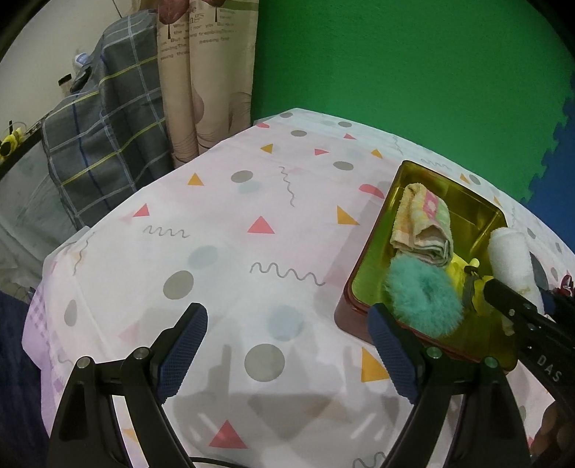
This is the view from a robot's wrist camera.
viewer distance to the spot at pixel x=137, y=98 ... 47.2 centimeters.
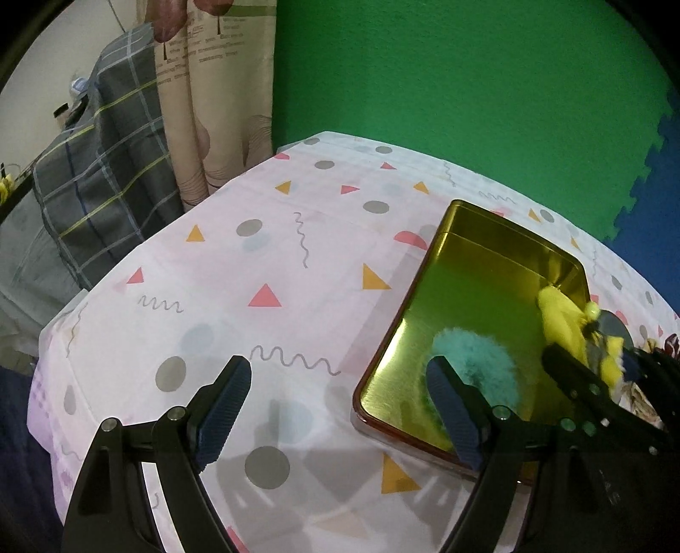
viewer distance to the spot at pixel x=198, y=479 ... 4.6 centimeters.
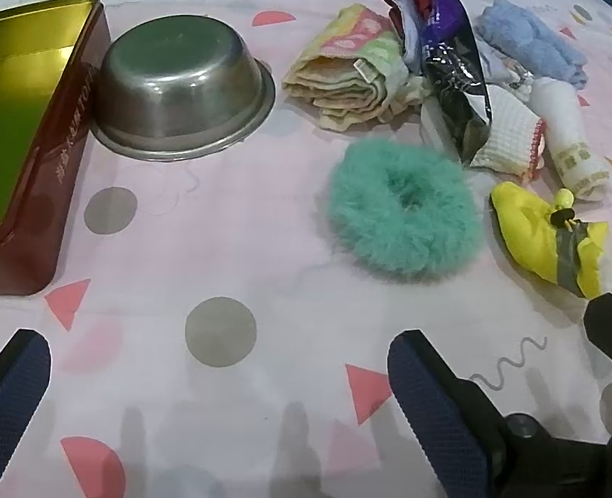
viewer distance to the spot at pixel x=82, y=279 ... 19.5 centimeters.
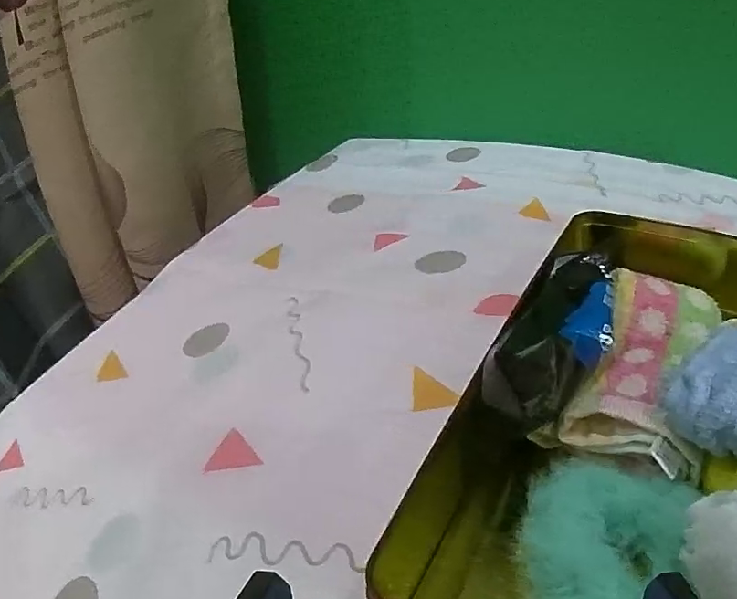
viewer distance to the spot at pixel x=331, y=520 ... 21.3 centimeters.
